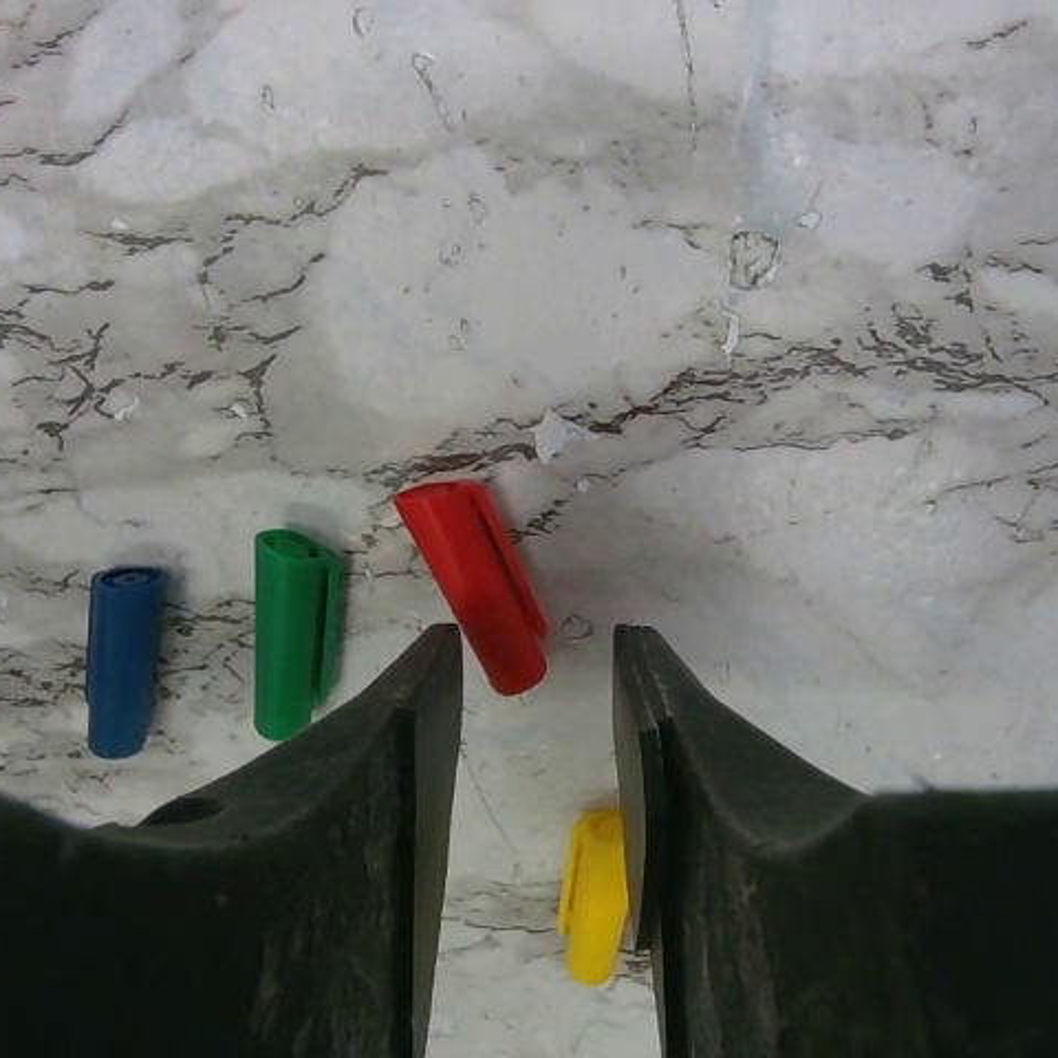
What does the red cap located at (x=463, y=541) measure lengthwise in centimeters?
4
